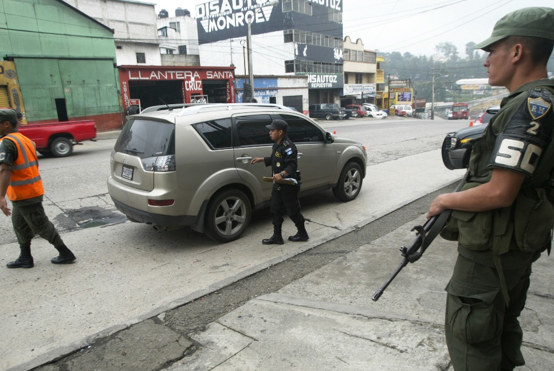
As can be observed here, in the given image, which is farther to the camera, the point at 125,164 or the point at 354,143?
the point at 354,143

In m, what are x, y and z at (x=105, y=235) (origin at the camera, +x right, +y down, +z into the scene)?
(-2.37, 0.69, 5.45)

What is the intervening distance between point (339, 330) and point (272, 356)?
575 mm

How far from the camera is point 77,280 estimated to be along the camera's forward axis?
4094 millimetres

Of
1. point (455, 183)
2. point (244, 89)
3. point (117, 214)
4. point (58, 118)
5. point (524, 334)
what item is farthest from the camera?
point (244, 89)

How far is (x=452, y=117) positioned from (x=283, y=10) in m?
29.9

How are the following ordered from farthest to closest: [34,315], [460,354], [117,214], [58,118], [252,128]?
[58,118] > [117,214] > [252,128] > [34,315] > [460,354]

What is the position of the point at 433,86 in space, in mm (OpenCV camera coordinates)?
(23558, -14931, 58357)

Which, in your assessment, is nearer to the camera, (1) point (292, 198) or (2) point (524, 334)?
(2) point (524, 334)

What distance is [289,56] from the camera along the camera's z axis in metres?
44.9

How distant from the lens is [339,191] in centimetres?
680

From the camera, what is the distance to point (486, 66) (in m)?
1.96

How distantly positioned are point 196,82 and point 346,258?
2715cm

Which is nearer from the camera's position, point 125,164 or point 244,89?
point 125,164

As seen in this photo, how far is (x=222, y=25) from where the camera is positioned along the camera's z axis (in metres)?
52.0

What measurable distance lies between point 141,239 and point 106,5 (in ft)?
117

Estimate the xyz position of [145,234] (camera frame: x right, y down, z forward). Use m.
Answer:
(-1.84, 0.68, 5.48)

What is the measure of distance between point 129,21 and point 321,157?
35785mm

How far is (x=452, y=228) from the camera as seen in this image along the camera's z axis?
1.94 meters

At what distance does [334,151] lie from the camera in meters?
6.48

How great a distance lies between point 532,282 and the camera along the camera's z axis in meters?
3.64

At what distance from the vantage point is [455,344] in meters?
1.94

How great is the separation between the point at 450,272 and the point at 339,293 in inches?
47.9
